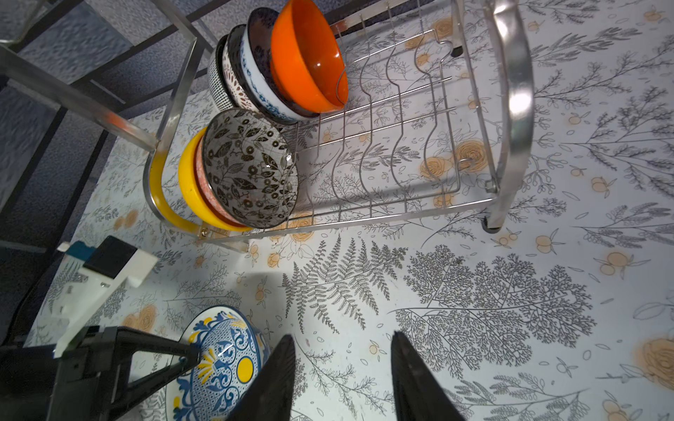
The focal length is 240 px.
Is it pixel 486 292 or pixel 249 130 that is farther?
pixel 249 130

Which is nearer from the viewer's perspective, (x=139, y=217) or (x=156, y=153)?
(x=156, y=153)

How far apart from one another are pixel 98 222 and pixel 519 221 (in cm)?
76.7

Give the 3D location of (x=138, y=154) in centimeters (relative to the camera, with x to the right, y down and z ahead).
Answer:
(-48.0, -12.8, 55.9)

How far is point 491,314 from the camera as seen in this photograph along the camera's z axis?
0.21 meters

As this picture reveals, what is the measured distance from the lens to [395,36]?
36.7 cm

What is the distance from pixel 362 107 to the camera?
0.34m

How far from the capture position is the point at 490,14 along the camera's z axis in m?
0.13

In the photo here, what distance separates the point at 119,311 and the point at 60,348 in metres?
0.26

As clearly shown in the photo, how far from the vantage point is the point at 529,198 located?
0.23 metres

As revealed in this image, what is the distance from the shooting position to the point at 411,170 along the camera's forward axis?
0.28 m

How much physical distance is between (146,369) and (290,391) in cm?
38.0

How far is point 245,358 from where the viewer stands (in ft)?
0.81

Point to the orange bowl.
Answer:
(310,62)

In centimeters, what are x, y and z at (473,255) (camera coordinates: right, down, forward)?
(12.9, 3.9, 22.8)

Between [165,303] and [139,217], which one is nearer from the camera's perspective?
[165,303]

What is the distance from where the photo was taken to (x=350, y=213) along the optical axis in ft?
0.96

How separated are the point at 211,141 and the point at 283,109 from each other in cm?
8.1
